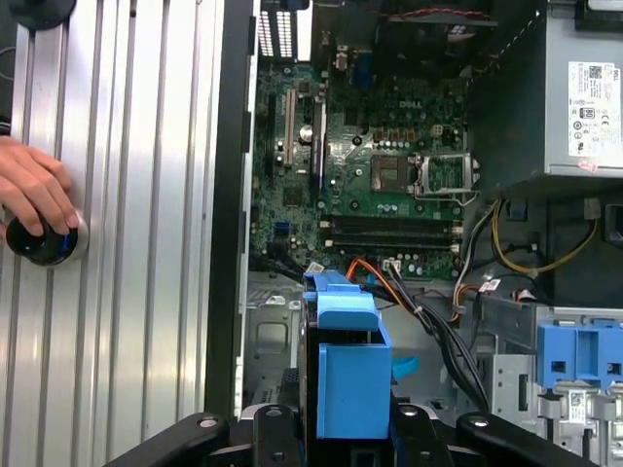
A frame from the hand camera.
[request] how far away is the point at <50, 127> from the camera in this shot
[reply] Roughly 46.1 centimeters.
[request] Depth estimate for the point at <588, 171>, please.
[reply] Roughly 30.5 centimeters.
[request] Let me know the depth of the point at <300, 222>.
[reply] Roughly 44.0 centimeters.
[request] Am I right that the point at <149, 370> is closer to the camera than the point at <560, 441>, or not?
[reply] No.
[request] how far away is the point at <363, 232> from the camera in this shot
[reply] Roughly 43.2 centimeters.
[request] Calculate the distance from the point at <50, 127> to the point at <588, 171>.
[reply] Roughly 56.4 centimeters.
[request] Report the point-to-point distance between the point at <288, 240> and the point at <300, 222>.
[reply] Roughly 2.5 centimeters.
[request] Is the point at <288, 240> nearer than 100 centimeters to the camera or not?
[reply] Yes.
